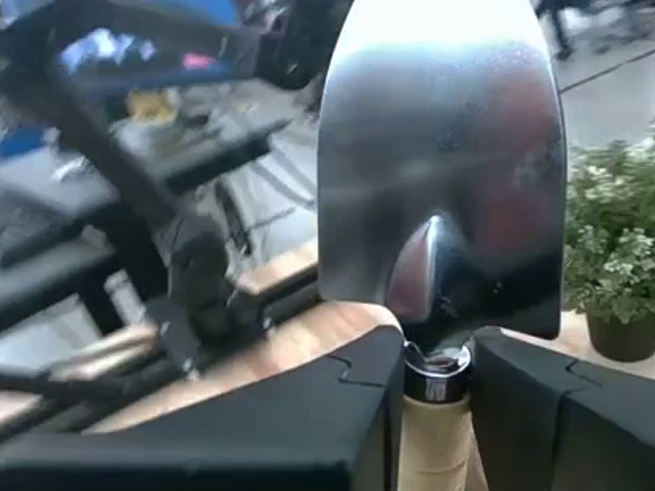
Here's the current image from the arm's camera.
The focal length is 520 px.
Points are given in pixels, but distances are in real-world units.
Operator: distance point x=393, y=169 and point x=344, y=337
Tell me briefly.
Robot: 556 mm or so.
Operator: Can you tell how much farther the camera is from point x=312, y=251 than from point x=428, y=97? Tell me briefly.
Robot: 768 mm farther.
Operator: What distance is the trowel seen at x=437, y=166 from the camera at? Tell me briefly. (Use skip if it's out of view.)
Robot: Around 102 mm.
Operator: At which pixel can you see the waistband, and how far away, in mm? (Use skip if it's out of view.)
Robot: skip
